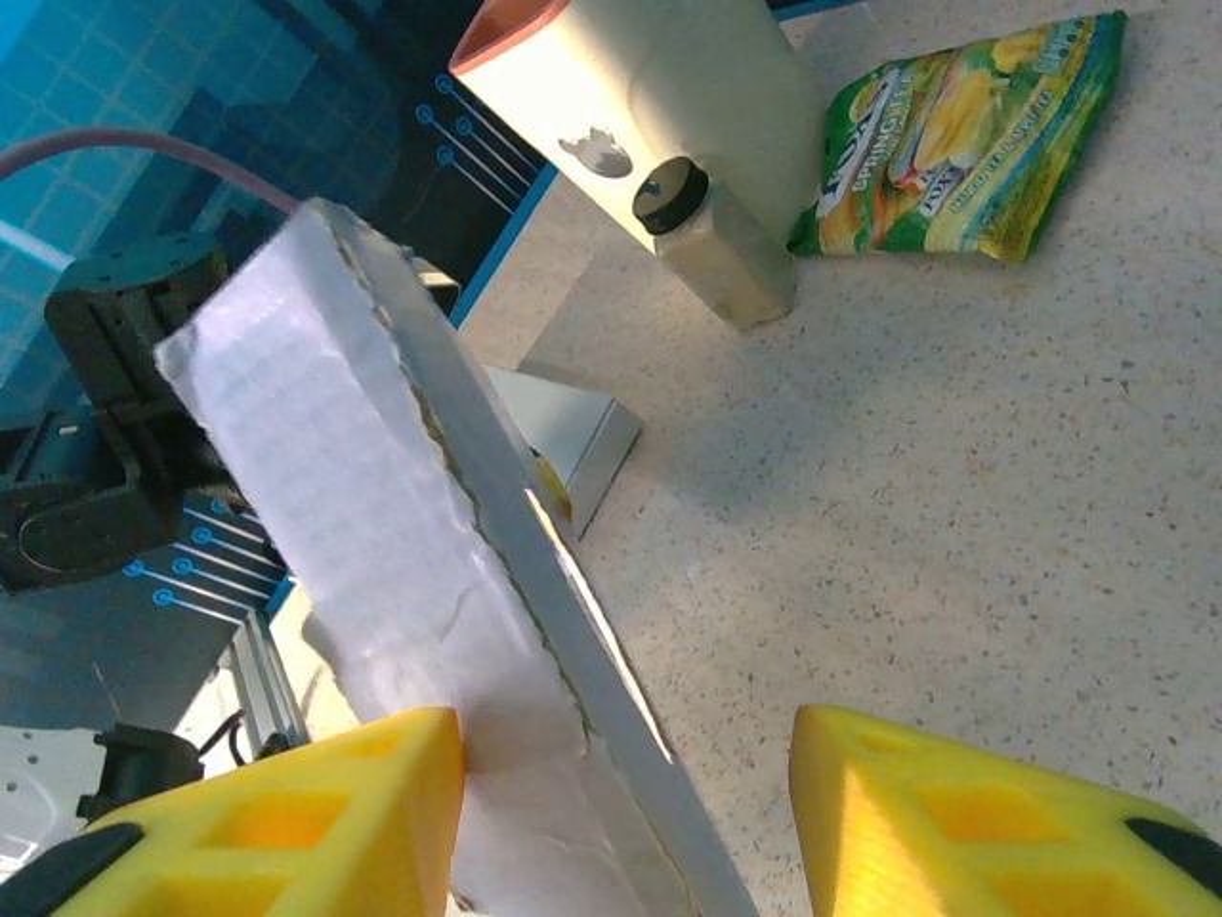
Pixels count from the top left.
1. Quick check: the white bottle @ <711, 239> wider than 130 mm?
No.
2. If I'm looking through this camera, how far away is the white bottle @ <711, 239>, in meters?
The white bottle @ <711, 239> has a depth from the camera of 0.400 m.
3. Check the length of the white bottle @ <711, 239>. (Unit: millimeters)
In the real world, the longest dimension of the white bottle @ <711, 239> is about 112 mm.
